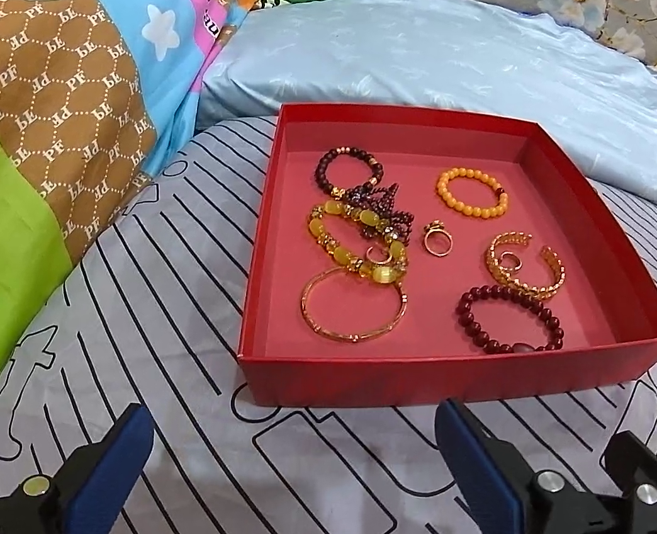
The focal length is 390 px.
So how far away from us is pixel (562, 264) in this picture?
a. 58 cm
b. 38 cm
c. 24 cm
Answer:
c
Now find how far pixel (313, 480) is from pixel (562, 264).
a. 22 cm
b. 39 cm
c. 71 cm
Answer:
a
How far is pixel (157, 378) away from pixel (29, 21)?
a. 42 cm
b. 28 cm
Answer:
b
